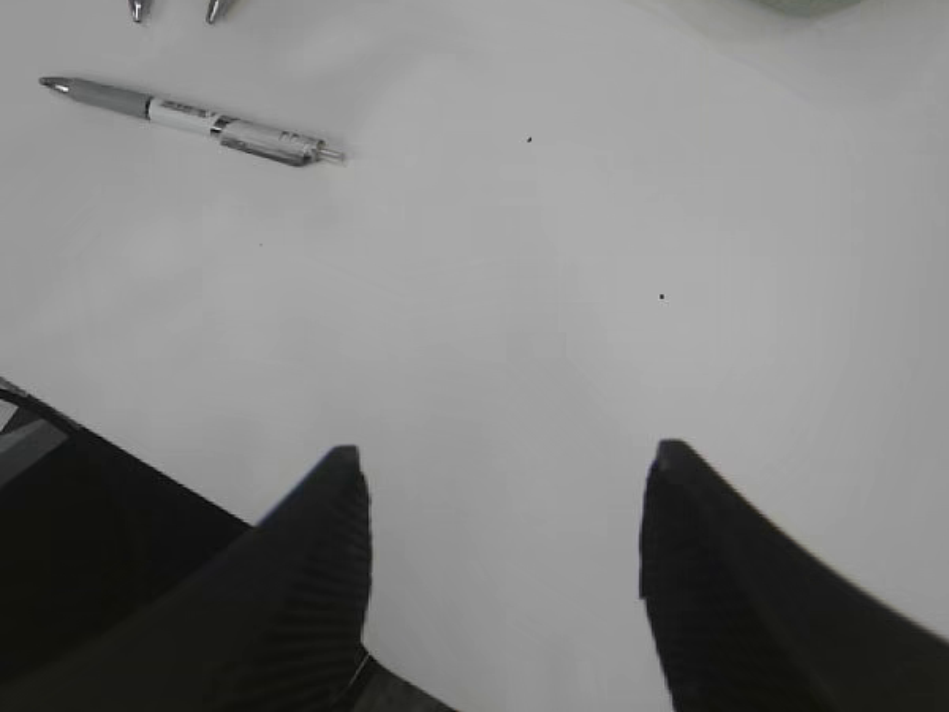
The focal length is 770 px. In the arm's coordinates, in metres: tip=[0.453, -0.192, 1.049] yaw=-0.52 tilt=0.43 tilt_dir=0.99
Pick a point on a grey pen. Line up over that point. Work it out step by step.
Grey pen: at (272, 143)
Spot straight below the gripper: (475, 353)
Gap right in the picture ≈ -0.099 m
Gap up in the picture ≈ 0.105 m
Picture right, in the arm's axes = (cos(yaw), sin(yaw)) = (cos(-0.52), sin(-0.52)) = (0.868, -0.497)
Picture up, in the arm's axes = (-sin(yaw), cos(yaw)) = (0.497, 0.868)
Move = gap right · picture right + gap up · picture up = -0.099 · (0.868, -0.497) + 0.105 · (0.497, 0.868) = (-0.034, 0.140) m
New position = tip + move = (0.453, -0.192) + (-0.034, 0.140) = (0.419, -0.052) m
Length of the move = √((-0.034)² + 0.140²) = 0.144 m
Lined up before moving (within 0.02 m)? 0.144 ≥ 0.02, so no
